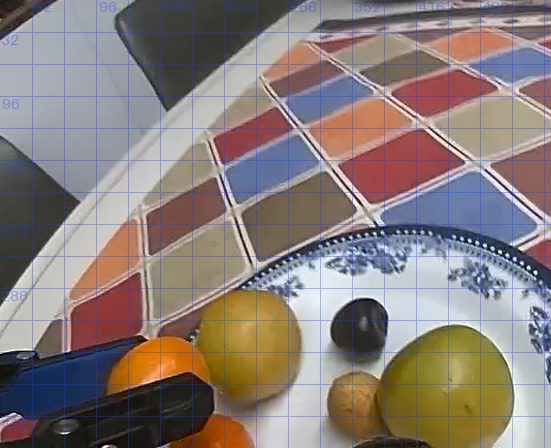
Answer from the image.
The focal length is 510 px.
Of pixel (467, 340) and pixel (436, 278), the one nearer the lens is pixel (467, 340).
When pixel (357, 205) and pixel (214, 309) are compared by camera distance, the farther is pixel (357, 205).
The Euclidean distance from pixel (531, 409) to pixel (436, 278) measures 8.3 centimetres.
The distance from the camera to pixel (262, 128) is 45.8 centimetres.
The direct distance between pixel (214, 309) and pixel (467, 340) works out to 11.3 centimetres.
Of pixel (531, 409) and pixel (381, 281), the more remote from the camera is pixel (381, 281).
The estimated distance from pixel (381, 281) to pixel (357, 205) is 7.8 centimetres.
